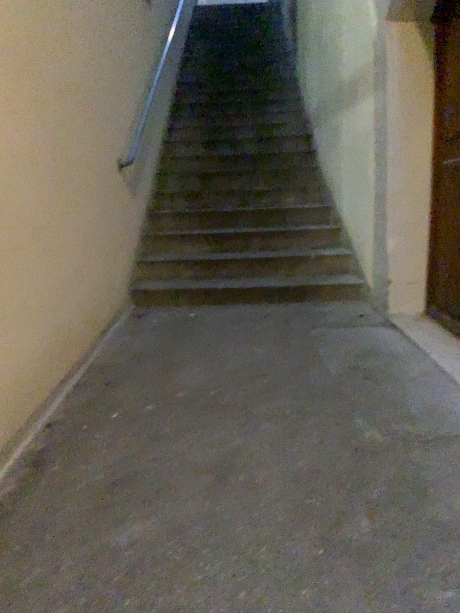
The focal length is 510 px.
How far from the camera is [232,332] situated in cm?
304

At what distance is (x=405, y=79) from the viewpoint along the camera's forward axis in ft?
9.53

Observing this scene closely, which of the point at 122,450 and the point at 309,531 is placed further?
the point at 122,450

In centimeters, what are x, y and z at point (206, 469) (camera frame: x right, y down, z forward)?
(-7, 55, 165)

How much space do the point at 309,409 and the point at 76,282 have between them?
127 cm

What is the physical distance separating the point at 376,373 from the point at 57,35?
2089mm

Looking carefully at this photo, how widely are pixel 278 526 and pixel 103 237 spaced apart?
2078 mm

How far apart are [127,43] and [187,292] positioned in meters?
1.86

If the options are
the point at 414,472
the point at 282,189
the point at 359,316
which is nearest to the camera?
the point at 414,472

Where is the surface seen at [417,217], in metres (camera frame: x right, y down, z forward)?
(1.10, -0.48, 3.02)

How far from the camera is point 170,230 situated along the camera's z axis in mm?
4398

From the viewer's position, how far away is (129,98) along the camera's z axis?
3785mm

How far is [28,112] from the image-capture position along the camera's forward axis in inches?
77.4

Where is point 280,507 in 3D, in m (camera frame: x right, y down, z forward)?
(0.14, 0.59, 1.45)

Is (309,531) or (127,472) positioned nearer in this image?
(309,531)

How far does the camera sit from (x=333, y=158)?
450cm

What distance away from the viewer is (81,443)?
185 cm

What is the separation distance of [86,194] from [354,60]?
227 centimetres

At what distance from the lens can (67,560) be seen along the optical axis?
4.28 ft

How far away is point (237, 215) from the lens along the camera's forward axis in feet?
15.0

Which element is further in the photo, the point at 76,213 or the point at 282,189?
the point at 282,189

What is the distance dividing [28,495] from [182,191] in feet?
12.1

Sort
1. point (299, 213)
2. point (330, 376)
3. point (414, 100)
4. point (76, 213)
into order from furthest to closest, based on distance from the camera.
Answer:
point (299, 213), point (414, 100), point (76, 213), point (330, 376)
